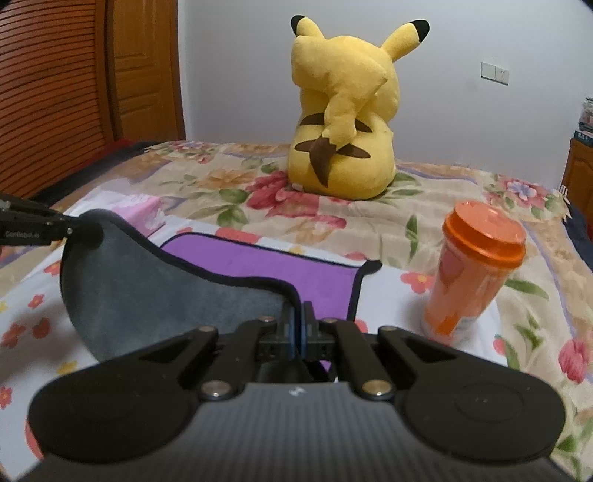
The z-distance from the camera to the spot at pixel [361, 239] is seventeen inches.
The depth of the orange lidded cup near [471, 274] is seven inches.
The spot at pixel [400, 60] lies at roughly forty-four inches from the camera.
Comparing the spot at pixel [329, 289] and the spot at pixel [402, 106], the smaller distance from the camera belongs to the spot at pixel [329, 289].
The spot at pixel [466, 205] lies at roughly eight inches from the camera.
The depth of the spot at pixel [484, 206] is eight inches.
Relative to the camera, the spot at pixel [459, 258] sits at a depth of eight inches.
